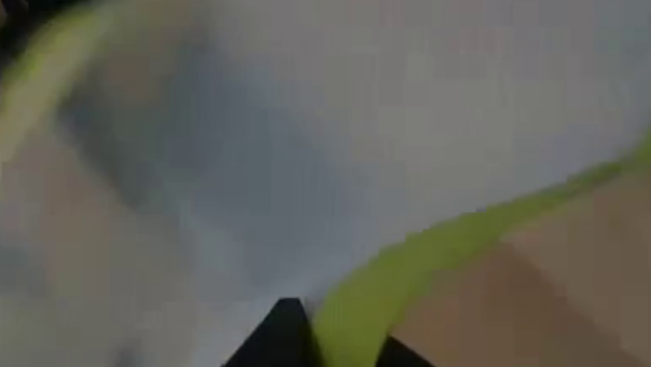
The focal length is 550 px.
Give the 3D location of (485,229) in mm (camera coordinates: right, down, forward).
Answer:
(57, 17, 207)

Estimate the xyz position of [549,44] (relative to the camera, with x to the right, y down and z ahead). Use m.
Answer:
(0.078, -0.049, 0.209)

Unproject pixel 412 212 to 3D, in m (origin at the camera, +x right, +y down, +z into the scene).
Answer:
(0.033, 0.012, 0.218)

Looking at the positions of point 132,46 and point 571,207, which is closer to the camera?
point 571,207

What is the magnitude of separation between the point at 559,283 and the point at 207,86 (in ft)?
0.574

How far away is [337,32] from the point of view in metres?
0.244

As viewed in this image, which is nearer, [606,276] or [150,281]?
[606,276]

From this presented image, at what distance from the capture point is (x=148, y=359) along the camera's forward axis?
0.255 meters

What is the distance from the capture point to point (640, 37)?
0.199 meters

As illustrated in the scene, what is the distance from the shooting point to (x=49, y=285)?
10.63 inches

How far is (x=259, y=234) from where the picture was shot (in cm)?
24.3

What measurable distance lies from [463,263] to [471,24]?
0.091 meters

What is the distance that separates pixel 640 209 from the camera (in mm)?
190

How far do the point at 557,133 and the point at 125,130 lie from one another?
20.2 cm

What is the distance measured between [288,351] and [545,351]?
14.4cm

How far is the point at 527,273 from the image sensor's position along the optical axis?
0.199 meters

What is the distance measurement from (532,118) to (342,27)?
0.286 ft

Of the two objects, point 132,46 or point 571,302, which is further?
point 132,46

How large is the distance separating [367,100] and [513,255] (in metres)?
0.084

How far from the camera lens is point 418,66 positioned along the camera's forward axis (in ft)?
0.745

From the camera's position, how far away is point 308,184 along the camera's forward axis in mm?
238
